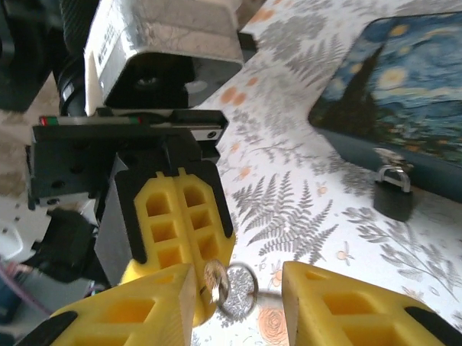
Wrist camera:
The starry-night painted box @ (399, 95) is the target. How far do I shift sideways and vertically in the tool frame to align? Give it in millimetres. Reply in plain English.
The sideways and vertical offset from the gripper's axis to the starry-night painted box @ (399, 95) is 129 millimetres right and 21 millimetres up.
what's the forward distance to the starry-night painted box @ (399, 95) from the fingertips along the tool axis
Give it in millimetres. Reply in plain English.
In the pointing direction, the distance still to close between the jaws and the starry-night painted box is 161 millimetres.
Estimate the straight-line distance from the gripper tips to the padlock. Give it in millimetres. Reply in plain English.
The padlock is located 198 millimetres from the end effector's fingertips.
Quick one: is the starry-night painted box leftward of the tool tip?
No
